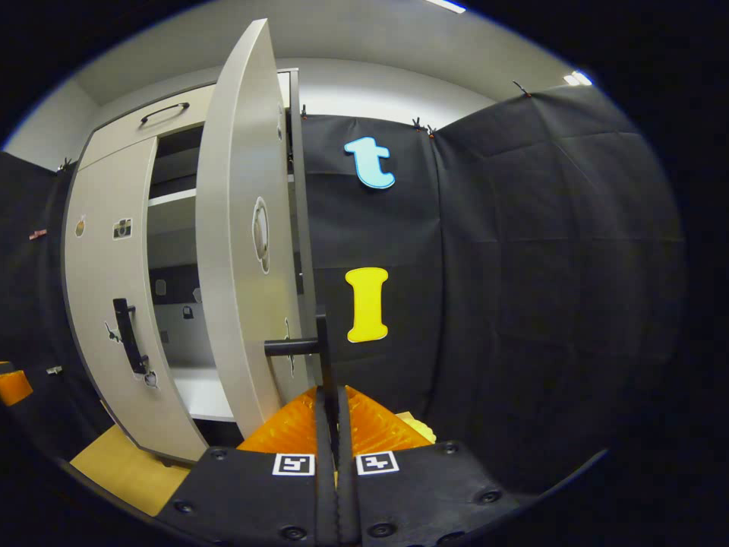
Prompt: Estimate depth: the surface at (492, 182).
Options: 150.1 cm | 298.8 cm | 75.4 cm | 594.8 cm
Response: 75.4 cm

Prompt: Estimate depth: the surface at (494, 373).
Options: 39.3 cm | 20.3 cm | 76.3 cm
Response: 76.3 cm

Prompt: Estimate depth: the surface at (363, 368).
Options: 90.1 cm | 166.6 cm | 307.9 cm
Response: 90.1 cm

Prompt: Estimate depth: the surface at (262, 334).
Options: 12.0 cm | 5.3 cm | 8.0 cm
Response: 12.0 cm

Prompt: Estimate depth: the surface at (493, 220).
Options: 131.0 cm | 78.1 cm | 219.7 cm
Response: 78.1 cm

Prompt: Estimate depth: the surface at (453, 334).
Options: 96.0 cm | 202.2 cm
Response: 96.0 cm

